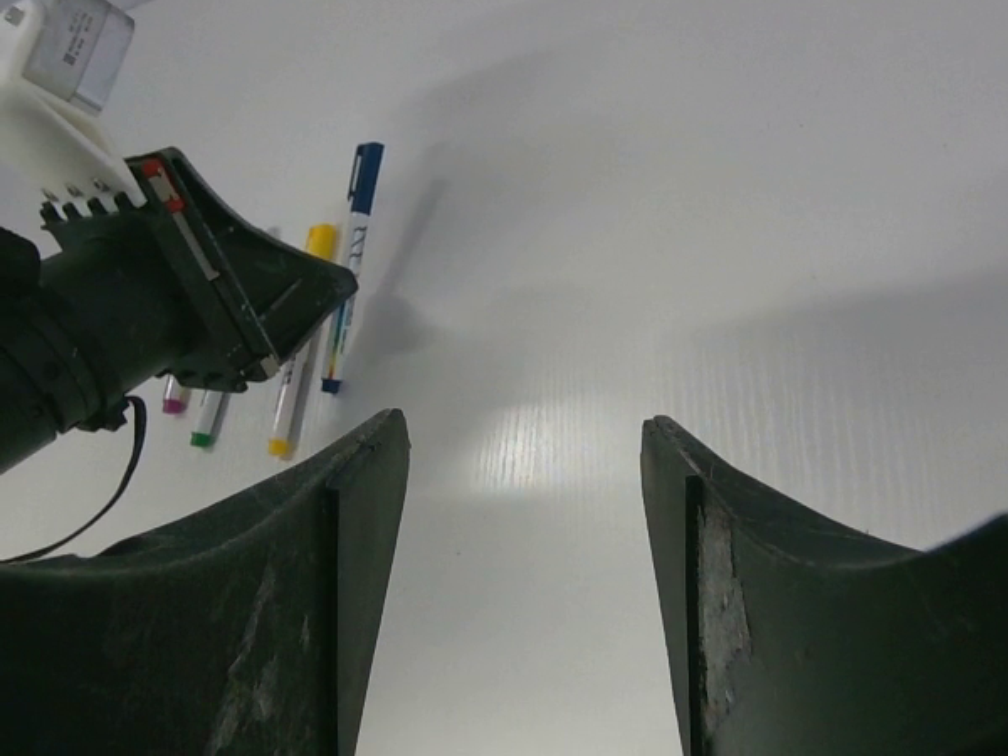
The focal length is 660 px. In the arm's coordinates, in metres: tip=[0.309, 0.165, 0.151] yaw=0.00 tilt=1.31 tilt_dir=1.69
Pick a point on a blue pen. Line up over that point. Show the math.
Blue pen: at (367, 155)
Spot straight below the gripper: (680, 514)
Offset right in the image ≈ -0.153 m
Offset up in the image ≈ 0.201 m
Image right, in the arm's axes = (cos(yaw), sin(yaw)) = (cos(0.00), sin(0.00)) = (1.000, 0.000)
Image up, in the arm's axes = (-sin(yaw), cos(yaw)) = (0.000, 1.000)
Move = offset right × image right + offset up × image up = -0.153 × (1.000, 0.000) + 0.201 × (0.000, 1.000) = (-0.153, 0.201) m
New position = tip + move = (0.309, 0.165) + (-0.153, 0.201) = (0.156, 0.366) m
Length of the move = √((-0.153)² + 0.201²) = 0.253 m
Already lined up (within 0.02 m)? 0.253 ≥ 0.02, so no
